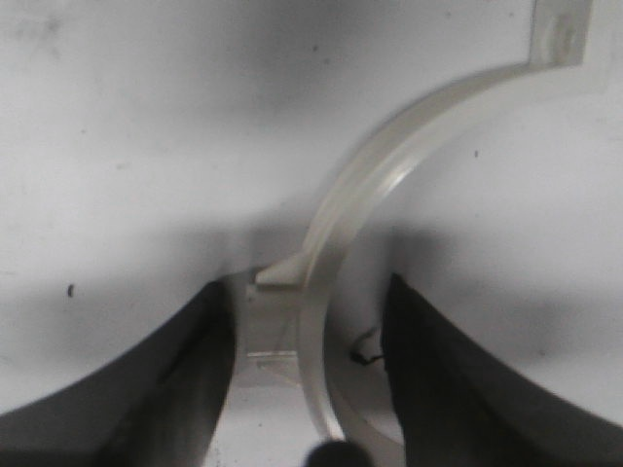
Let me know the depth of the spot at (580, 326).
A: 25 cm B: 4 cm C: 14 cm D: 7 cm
C
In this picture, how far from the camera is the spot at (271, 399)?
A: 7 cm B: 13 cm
B
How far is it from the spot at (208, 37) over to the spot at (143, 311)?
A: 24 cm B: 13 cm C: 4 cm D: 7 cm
D
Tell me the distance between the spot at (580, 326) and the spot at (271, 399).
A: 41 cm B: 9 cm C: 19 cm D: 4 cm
B
